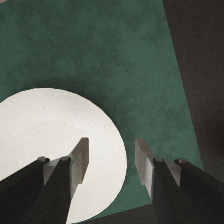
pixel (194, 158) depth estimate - 21.1 cm.
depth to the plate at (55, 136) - 20.5 cm.
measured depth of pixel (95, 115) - 18.5 cm.
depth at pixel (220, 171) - 21.4 cm.
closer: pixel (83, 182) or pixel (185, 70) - Pixel (185, 70).
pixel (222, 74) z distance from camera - 18.5 cm.
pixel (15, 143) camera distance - 20.8 cm.
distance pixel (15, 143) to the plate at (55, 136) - 6.8 cm.
